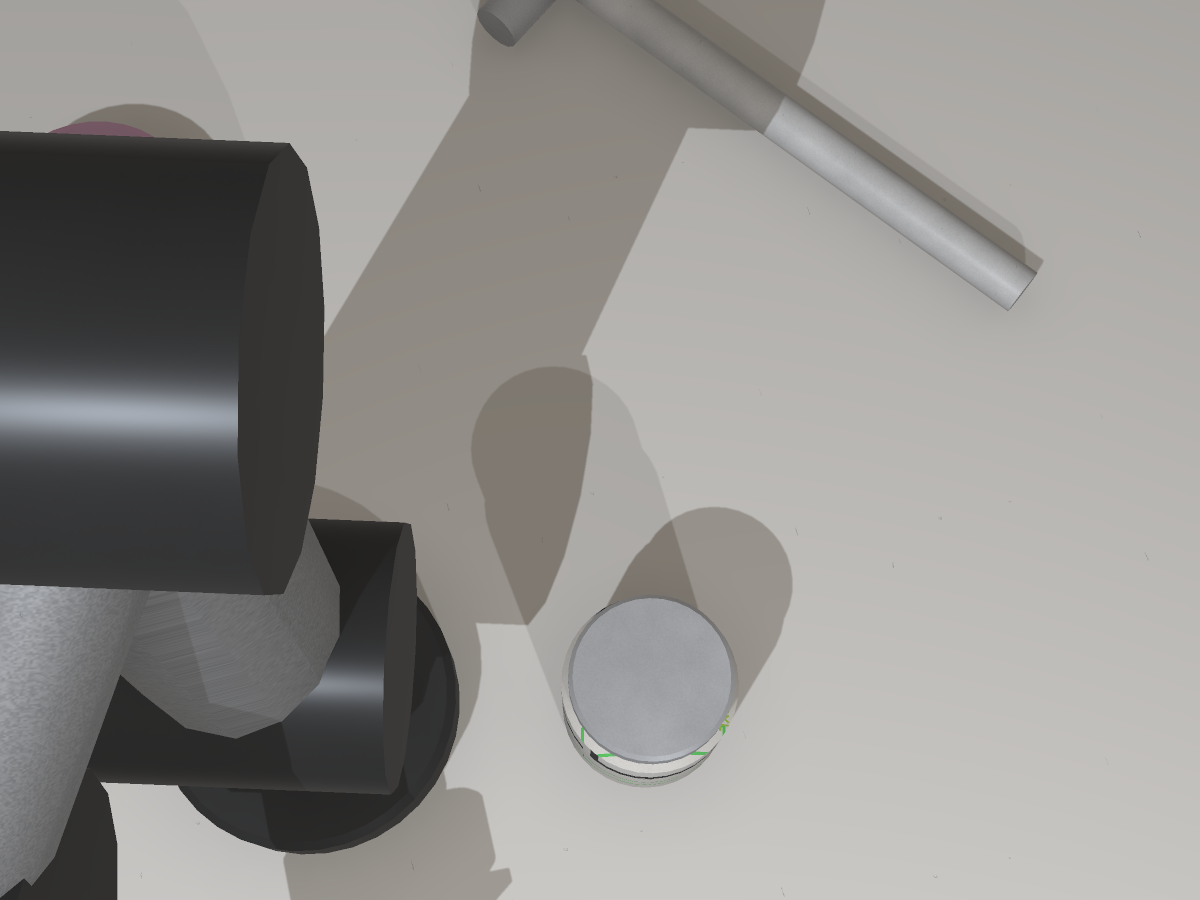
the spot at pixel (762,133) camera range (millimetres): 911
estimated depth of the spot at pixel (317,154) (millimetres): 916
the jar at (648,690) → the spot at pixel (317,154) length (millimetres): 364
